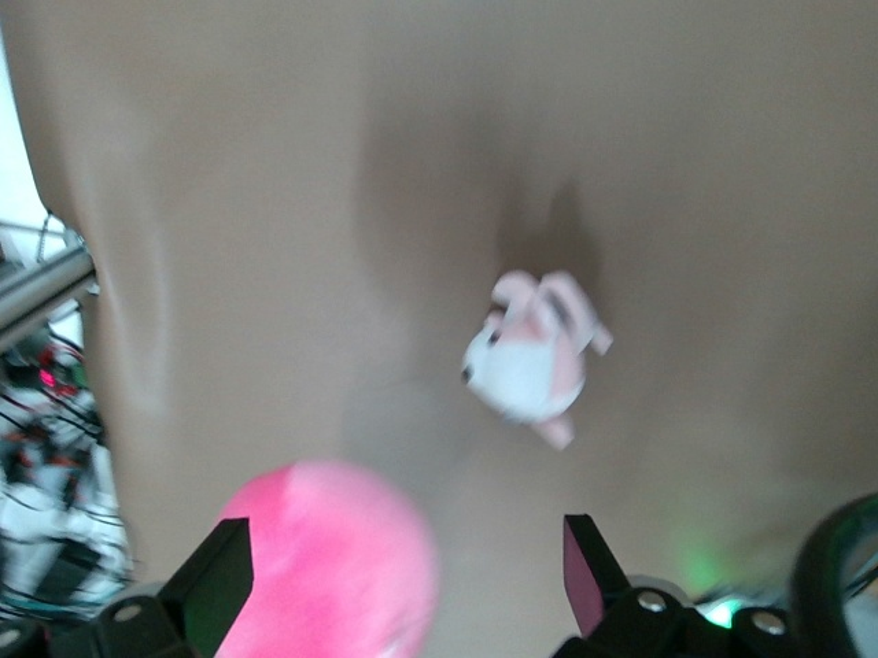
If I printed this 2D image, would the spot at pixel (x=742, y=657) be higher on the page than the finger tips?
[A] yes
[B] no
B

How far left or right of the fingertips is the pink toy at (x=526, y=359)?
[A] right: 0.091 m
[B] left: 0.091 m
A

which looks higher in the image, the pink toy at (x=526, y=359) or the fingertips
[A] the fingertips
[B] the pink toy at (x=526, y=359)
B

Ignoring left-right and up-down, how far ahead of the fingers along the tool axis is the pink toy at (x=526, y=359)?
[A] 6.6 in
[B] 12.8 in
B

